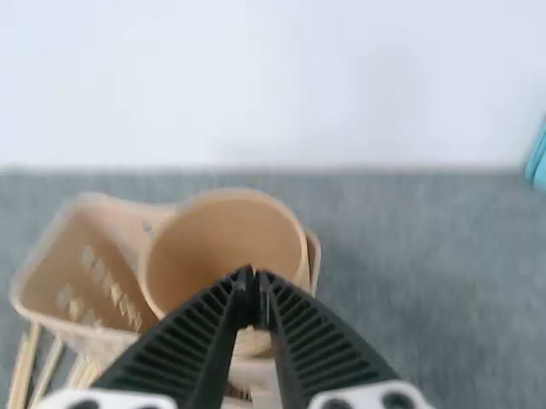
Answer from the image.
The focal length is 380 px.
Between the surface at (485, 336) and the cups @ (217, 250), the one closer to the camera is the cups @ (217, 250).
